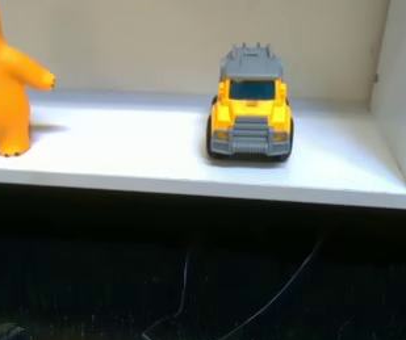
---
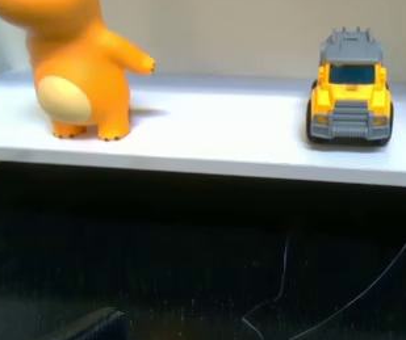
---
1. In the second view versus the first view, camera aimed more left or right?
Left
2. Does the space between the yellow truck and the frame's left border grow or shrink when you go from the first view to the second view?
Grow
